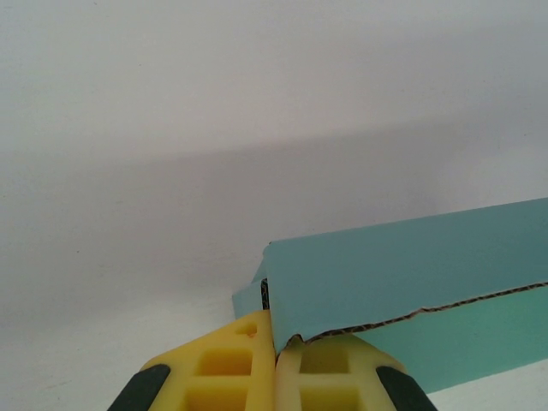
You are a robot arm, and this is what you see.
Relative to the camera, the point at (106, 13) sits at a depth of 21.4 centimetres.
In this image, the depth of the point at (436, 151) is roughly 23.5 centimetres.
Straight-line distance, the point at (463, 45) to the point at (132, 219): 27.5 centimetres.
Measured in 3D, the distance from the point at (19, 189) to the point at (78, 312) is 7.4 centimetres.
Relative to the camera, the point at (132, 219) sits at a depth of 18.8 centimetres.
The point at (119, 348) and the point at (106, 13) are 20.4 centimetres apart.
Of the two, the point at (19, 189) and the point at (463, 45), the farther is the point at (463, 45).
